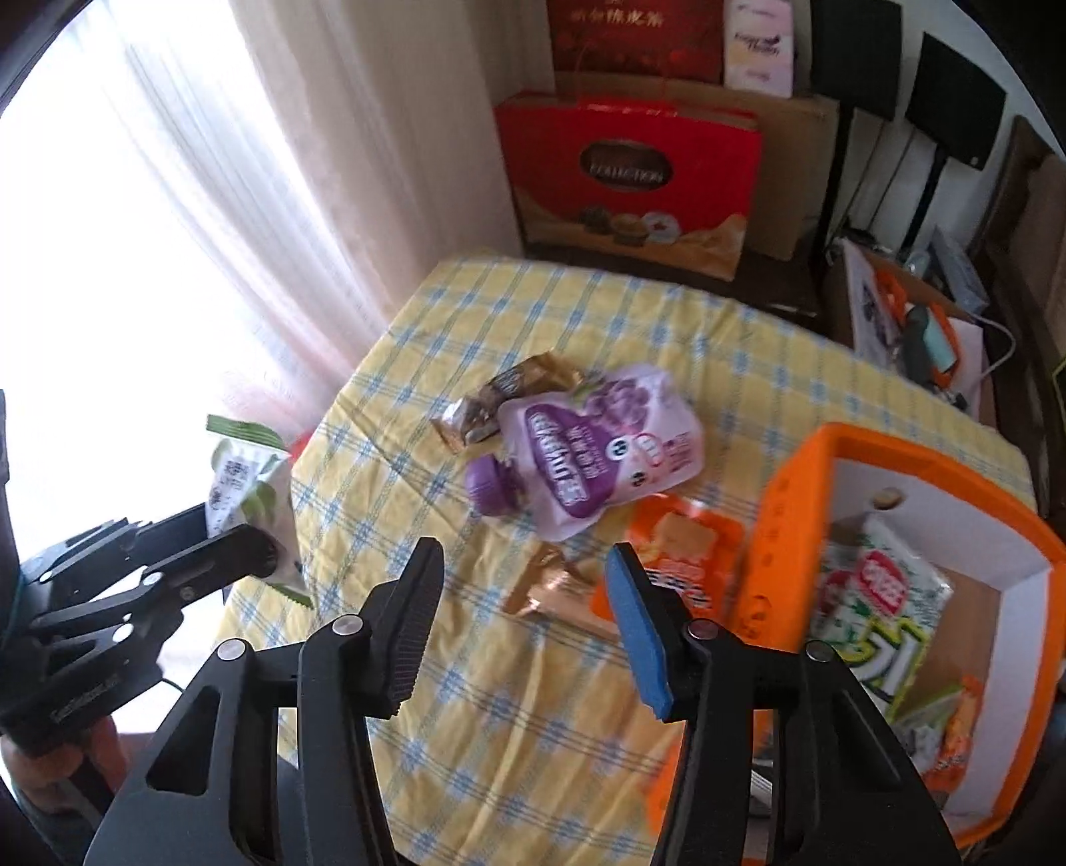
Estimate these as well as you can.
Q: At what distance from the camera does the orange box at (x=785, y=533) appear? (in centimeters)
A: around 13.6 cm
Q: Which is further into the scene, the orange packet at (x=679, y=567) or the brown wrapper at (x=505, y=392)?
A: the brown wrapper
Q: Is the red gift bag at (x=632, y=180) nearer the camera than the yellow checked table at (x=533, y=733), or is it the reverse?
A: the yellow checked table
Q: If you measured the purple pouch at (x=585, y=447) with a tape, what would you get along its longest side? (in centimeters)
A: around 11.8 cm
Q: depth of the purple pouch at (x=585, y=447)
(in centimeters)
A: around 20.7 cm
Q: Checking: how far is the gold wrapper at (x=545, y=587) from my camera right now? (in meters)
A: around 0.184 m
